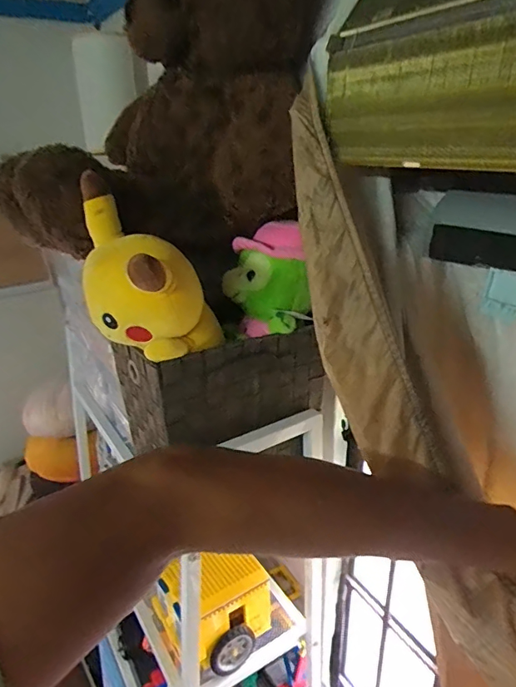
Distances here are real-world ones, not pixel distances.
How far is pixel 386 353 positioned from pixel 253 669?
2.303 ft

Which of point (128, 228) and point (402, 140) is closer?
point (402, 140)

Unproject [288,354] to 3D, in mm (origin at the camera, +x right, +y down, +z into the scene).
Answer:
(40, 15, 624)

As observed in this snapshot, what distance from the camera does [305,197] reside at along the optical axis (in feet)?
1.285

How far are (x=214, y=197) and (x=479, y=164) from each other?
0.349 metres

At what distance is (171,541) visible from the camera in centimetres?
26.3

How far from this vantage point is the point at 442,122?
0.310 m

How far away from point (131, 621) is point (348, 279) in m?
1.094

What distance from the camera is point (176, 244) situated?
0.607 metres

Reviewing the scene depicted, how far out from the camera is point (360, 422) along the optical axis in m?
0.375

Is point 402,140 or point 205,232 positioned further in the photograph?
point 205,232

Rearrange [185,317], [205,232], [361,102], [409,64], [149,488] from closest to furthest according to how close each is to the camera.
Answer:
[149,488] < [409,64] < [361,102] < [185,317] < [205,232]

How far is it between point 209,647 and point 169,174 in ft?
2.334

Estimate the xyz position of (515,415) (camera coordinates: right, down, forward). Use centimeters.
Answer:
(25.6, 7.2, 47.2)

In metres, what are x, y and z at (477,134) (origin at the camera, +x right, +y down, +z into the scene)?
(0.135, -0.129, 0.293)

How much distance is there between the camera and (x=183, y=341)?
0.545 m

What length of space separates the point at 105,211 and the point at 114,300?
10.3 centimetres

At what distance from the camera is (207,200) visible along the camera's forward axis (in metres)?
0.586

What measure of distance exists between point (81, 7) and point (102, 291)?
1.075 metres

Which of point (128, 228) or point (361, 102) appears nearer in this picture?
point (361, 102)

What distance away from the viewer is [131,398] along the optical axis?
648 millimetres

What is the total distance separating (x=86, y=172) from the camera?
52.4cm

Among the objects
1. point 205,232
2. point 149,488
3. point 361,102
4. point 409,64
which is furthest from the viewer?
point 205,232
